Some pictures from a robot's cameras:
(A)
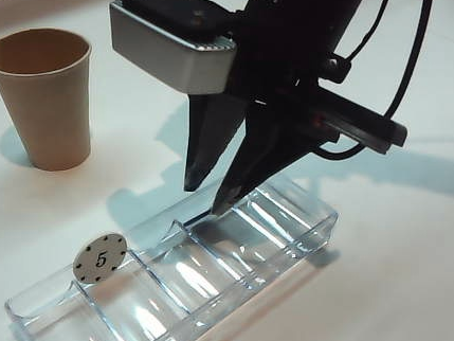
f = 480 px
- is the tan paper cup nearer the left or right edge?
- left
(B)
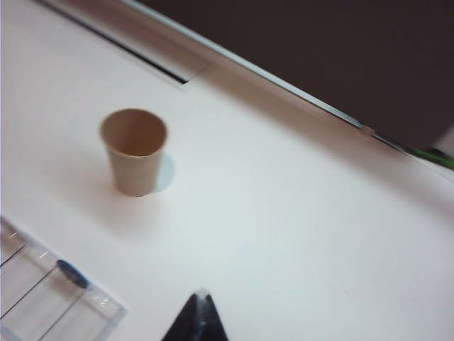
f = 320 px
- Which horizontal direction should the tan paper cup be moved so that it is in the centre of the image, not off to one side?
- right
